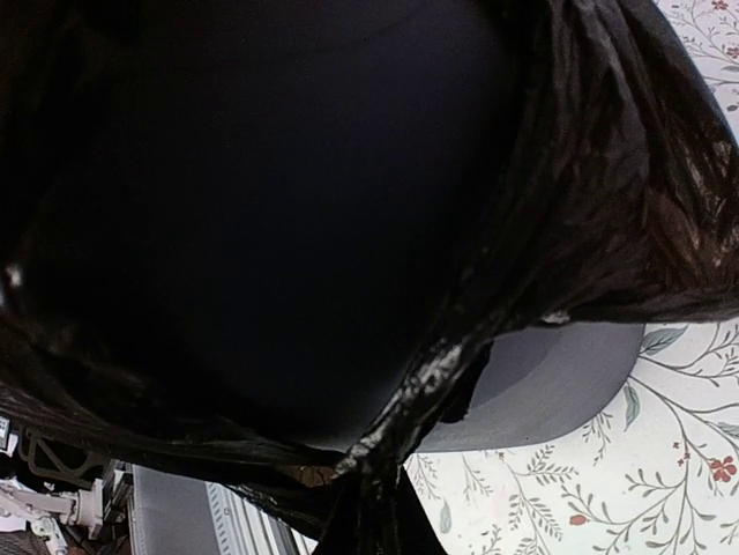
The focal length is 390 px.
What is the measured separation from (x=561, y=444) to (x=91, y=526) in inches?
47.73

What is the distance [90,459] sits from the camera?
1894 mm

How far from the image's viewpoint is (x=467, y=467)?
0.839 feet

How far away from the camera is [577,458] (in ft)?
0.68

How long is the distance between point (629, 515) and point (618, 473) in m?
0.03

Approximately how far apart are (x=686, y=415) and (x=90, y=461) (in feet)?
9.38

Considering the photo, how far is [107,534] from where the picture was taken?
756 mm

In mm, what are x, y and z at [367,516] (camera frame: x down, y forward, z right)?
(47, 67, -1)

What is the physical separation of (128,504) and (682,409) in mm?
1032

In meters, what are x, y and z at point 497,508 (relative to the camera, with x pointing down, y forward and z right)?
(0.158, 0.227, 0.086)

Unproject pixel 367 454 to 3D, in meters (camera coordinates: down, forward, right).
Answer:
(0.035, 0.072, -0.001)

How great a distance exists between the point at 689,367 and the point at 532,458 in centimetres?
11.7

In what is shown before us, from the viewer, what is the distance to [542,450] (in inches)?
8.83

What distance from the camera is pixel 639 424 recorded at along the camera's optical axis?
0.615 feet

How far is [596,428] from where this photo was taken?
206 mm

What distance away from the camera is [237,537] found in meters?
0.39

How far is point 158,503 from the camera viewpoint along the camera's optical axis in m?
0.58
